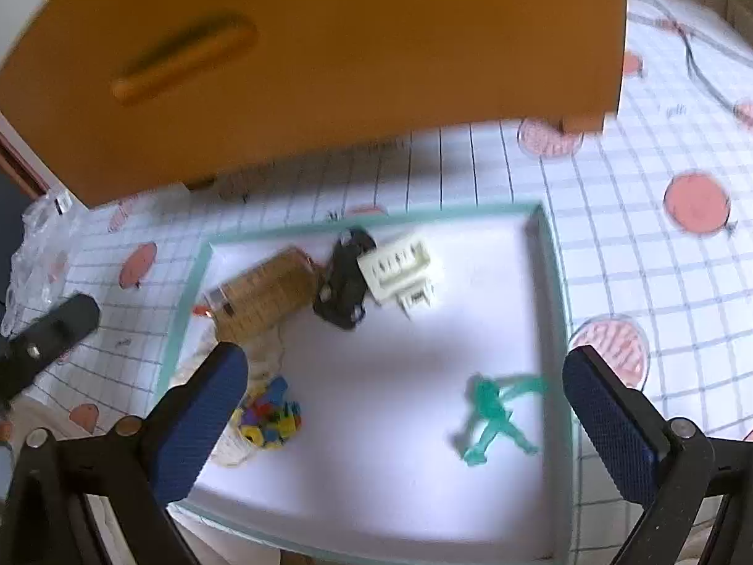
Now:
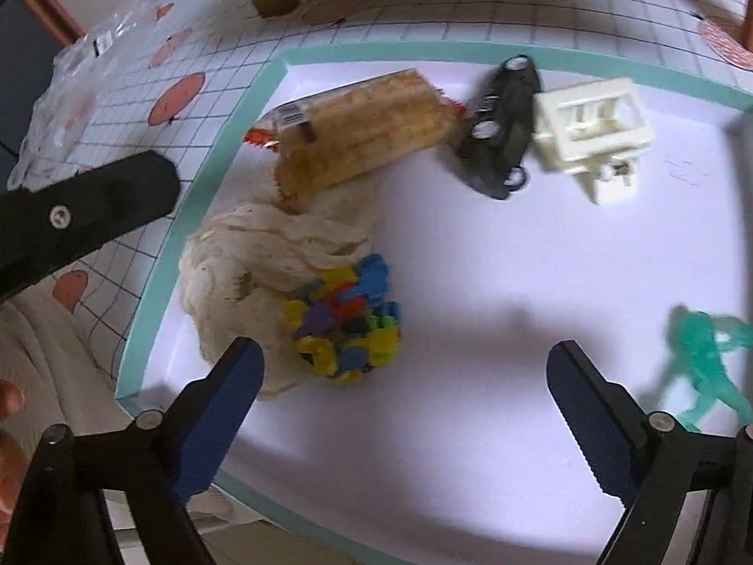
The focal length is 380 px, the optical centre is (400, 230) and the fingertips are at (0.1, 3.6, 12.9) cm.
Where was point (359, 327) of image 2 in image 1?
[274, 418]
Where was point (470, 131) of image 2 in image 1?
[319, 295]
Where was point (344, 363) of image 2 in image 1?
[267, 437]
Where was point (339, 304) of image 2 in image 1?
[257, 407]
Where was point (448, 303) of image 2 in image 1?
[326, 399]
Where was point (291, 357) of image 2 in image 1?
[242, 439]
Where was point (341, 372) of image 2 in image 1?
[267, 442]
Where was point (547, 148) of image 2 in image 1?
[370, 292]
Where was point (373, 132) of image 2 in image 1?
[267, 300]
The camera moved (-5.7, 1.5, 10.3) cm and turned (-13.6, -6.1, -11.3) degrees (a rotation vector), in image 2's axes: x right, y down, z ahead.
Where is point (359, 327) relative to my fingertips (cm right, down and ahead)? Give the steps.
In image 1: (274, 418)
Lens distortion: too large to triangulate
Estimated depth ≈ 12.5 cm
Right of the camera = (x - centre x) × depth / focal length = (359 - 400) × 12.5 / 380 = -1.3 cm
Down from the camera = (y - centre y) × depth / focal length = (327 - 230) × 12.5 / 380 = 3.2 cm
Offset = (right, down, depth) - fingertips = (-1.3, 3.2, 12.5) - (0.1, 3.6, 12.9) = (-1.4, -0.4, -0.4) cm
Between the fingers? yes
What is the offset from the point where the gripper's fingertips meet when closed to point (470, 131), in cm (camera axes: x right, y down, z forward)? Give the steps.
In image 1: (319, 295)
Lens distortion: small
With the camera's turn undone = (319, 295) rotated by (13.6, 6.1, 11.3) degrees = (359, 192)
Disparity in x = 359 - 470 = -111 px
Pixels from centre = 359 - 400 = -41 px
Depth = (focal length × move right - pixels from centre × move ahead) / disparity = (380 × (-5.7) - (-41) × 10.3) / (-111) = (-2166 - (-422.3)) / (-111) = -1743.7 / (-111) = 15.7 cm
Right of the camera ≈ 3.0 cm
Down from the camera ≈ -4.3 cm
Offset = (right, down, depth) - fingertips = (3.0, -4.3, 15.7) - (0.1, 3.6, 12.9) = (2.9, -7.9, 2.8) cm
Between the fingers? no
